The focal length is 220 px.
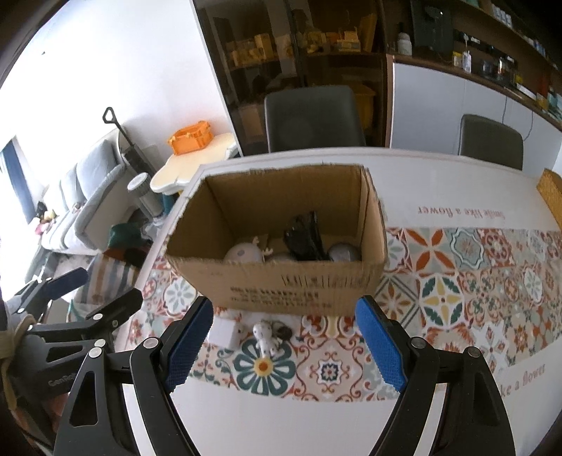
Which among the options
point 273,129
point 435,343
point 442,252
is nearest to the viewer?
point 435,343

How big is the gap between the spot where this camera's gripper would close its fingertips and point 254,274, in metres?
0.083

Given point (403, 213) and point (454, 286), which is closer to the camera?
point (454, 286)

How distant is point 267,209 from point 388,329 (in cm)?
27.8

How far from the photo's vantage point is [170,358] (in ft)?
0.215

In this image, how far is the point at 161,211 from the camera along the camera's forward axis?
1.456m

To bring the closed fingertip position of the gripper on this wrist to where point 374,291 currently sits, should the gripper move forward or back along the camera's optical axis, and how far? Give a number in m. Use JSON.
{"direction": "forward", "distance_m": 0.085}

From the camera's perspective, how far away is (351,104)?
706 millimetres

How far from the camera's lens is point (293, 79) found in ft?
2.971

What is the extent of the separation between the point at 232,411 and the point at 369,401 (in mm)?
186

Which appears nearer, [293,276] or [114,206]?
[293,276]

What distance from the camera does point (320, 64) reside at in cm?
81.9

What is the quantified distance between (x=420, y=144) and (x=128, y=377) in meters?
1.231

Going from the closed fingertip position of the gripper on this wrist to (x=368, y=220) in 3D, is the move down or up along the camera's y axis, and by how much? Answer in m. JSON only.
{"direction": "up", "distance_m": 0.063}

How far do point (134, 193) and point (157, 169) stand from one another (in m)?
0.645

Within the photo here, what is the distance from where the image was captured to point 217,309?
1.089 ft

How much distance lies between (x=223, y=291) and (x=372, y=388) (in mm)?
235

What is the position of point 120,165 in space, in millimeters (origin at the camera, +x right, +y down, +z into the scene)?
(-1447, -669, 1416)

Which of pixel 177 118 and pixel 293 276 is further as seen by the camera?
pixel 177 118

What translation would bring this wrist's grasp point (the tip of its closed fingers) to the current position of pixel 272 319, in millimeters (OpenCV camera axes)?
(-20, 79, 178)

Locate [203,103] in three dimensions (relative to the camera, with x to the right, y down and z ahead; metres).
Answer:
(-0.586, -0.998, 1.250)

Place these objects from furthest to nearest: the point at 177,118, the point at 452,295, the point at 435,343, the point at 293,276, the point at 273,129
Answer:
the point at 177,118 > the point at 273,129 > the point at 452,295 > the point at 435,343 > the point at 293,276

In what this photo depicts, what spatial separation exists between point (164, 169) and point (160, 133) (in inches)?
19.38

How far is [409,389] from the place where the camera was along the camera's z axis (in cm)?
5.0

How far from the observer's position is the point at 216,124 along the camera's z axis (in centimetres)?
138.7

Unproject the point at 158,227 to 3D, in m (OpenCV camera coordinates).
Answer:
(-0.996, -0.109, 1.507)

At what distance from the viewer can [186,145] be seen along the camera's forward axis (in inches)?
51.26
